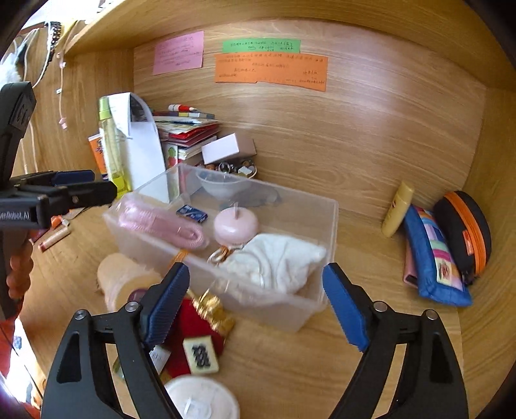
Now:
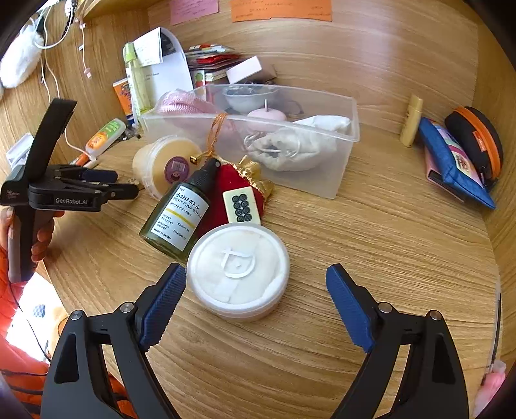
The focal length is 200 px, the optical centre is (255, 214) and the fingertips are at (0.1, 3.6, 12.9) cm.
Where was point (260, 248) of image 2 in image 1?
[215, 401]
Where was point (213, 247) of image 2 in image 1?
[177, 394]
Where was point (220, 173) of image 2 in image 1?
[181, 315]
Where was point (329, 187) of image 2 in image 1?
[292, 323]
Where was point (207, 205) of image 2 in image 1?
[169, 353]
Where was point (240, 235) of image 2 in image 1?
[199, 386]
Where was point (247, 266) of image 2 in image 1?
[205, 413]
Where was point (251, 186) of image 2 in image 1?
[211, 332]
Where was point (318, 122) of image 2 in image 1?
[289, 254]
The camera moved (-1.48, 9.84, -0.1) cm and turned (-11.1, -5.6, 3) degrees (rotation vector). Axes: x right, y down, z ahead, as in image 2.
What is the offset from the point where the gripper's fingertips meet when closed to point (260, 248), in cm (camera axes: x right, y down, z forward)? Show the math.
Match in image 1: (215, 401)
Lens distortion: too large to triangulate
Depth ≈ 12.6 cm
Right of the camera = (x - centre x) * depth / focal length = (260 - 255) * 12.6 / 200 = 0.3 cm
Down from the camera = (y - centre y) * depth / focal length = (248 - 214) * 12.6 / 200 = 2.1 cm
Offset = (right, down, depth) - fingertips = (0.3, 2.1, 12.6) - (0.1, 3.6, 12.9) = (0.2, -1.5, -0.3) cm
Between the fingers? maybe
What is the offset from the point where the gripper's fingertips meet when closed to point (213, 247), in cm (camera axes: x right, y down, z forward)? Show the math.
Match in image 1: (177, 394)
Lens distortion: too large to triangulate
Depth ≈ 12.9 cm
Right of the camera = (x - centre x) * depth / focal length = (213 - 255) * 12.9 / 200 = -2.7 cm
Down from the camera = (y - centre y) * depth / focal length = (247 - 214) * 12.9 / 200 = 2.1 cm
Offset = (right, down, depth) - fingertips = (-2.7, 2.1, 12.9) - (0.1, 3.6, 12.9) = (-2.8, -1.5, 0.0) cm
Between the fingers? maybe
